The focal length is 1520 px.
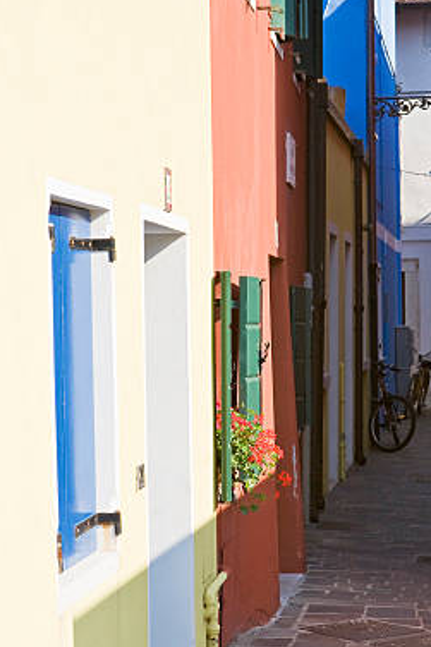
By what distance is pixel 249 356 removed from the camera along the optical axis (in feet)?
28.4

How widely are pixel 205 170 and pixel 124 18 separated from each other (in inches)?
75.7

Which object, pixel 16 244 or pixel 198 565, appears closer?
pixel 16 244

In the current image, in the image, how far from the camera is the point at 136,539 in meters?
5.73

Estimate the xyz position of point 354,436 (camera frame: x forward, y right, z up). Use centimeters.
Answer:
(1902, 174, -142)

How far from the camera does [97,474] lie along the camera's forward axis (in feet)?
17.5

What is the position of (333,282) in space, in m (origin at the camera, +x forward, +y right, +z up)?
(17.20, 1.34, 0.47)

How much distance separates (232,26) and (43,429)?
501 cm

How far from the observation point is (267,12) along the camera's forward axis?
10354 mm

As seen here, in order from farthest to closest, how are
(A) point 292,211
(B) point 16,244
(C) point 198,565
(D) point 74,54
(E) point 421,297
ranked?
(E) point 421,297, (A) point 292,211, (C) point 198,565, (D) point 74,54, (B) point 16,244

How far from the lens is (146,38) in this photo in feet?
20.2

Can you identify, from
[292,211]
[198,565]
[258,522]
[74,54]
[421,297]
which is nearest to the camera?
[74,54]

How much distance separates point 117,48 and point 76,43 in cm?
64

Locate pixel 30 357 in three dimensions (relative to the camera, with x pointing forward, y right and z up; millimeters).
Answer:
(4167, -506, -94)

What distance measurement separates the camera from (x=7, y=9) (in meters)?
4.00

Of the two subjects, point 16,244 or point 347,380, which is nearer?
point 16,244

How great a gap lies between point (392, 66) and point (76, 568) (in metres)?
23.3

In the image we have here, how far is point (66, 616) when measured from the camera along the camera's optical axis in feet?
15.4

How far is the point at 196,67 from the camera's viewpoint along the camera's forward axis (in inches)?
291

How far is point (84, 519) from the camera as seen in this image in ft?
17.2

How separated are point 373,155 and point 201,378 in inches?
554

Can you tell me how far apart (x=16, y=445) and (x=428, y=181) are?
26.9 metres

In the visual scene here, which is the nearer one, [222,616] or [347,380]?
[222,616]
